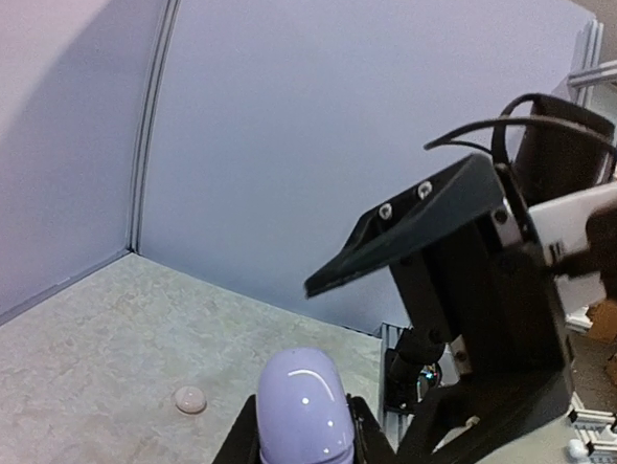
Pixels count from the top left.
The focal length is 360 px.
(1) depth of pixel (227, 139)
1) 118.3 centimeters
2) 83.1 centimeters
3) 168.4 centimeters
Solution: 2) 83.1 centimeters
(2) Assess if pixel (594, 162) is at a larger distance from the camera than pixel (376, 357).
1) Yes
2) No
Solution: 2) No
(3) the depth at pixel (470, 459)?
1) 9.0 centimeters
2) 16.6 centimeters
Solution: 1) 9.0 centimeters
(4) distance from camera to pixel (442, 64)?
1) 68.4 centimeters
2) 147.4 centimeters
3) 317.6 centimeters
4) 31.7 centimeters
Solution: 1) 68.4 centimeters
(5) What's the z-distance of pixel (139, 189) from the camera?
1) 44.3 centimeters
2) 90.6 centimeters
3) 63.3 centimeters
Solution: 2) 90.6 centimeters
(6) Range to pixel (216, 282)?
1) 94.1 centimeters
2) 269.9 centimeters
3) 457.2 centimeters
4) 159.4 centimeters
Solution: 1) 94.1 centimeters
